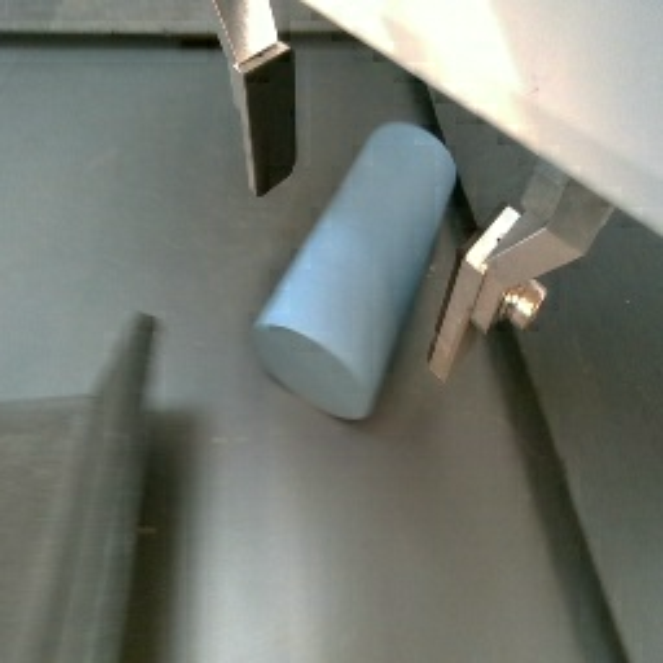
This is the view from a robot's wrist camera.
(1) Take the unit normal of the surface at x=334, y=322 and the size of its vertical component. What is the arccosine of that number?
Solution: 6°.
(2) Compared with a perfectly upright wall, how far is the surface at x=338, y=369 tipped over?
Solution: 1°.
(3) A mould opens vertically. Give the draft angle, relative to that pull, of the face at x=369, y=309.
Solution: 61°.
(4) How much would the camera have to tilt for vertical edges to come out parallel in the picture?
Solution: 51°.
